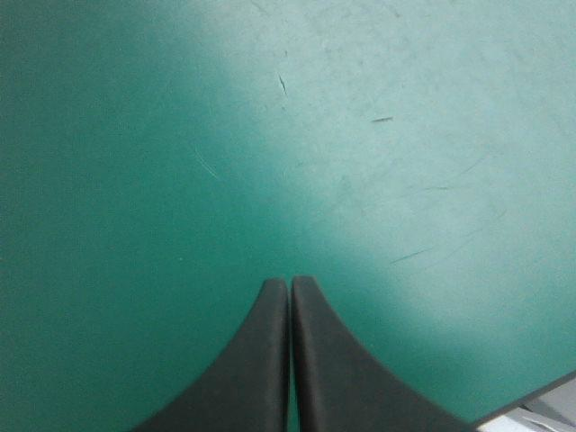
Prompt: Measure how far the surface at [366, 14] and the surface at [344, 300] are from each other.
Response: Around 13.0 centimeters

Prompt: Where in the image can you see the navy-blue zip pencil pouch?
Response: I don't see any navy-blue zip pencil pouch in this image.

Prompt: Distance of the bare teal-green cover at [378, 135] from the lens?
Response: Around 19.7 centimeters

